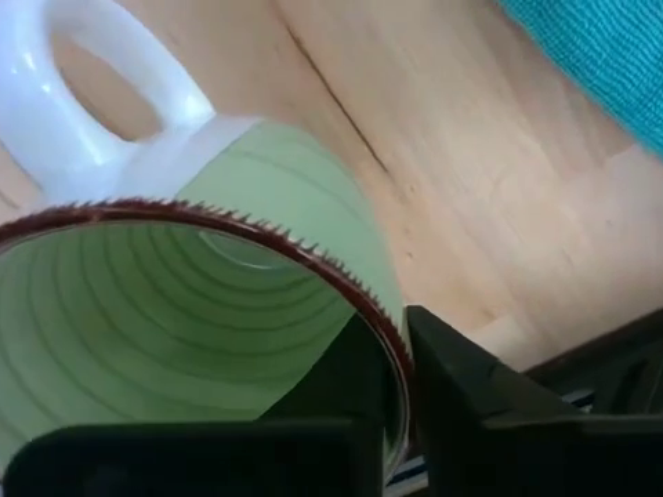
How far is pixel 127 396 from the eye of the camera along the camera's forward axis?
12.2cm

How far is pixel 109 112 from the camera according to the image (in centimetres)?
19.0

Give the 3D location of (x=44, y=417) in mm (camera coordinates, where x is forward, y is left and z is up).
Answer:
(109, 67, -40)

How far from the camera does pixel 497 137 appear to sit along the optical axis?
0.174 metres

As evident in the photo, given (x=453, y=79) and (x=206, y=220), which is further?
(x=453, y=79)

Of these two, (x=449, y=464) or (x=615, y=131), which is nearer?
(x=449, y=464)

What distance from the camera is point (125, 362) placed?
12.5cm

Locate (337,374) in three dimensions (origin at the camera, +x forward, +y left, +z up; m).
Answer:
(0.069, -0.001, -0.020)

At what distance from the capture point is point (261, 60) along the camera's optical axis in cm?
16.5

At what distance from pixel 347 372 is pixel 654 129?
14.6cm

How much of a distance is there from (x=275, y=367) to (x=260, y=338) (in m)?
0.011

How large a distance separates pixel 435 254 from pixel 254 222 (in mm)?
150

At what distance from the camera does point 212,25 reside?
159mm

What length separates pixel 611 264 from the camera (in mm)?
200

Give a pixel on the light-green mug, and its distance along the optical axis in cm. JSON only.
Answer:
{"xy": [184, 304], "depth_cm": 13.9}

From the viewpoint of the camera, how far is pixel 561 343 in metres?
0.225

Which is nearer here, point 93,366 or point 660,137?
point 93,366

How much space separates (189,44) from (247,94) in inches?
1.00
